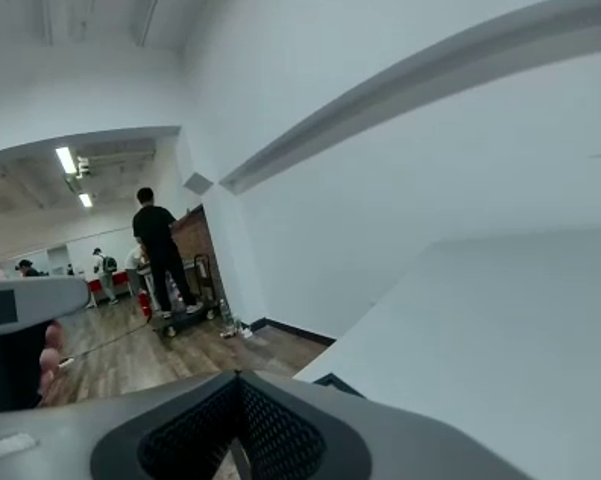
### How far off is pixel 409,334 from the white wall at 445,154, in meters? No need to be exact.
Around 0.8 m, point to point.

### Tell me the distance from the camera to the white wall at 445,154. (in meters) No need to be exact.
I'd estimate 0.9 m.

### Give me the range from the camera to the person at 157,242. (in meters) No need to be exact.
Roughly 2.2 m from the viewpoint.

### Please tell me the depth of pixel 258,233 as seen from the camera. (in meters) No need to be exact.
That's 1.9 m.

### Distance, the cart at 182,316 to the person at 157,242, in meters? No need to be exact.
Around 0.9 m, point to point.

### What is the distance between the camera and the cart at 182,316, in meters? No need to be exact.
2.3 m from the camera.

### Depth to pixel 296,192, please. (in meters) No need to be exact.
1.5 m.

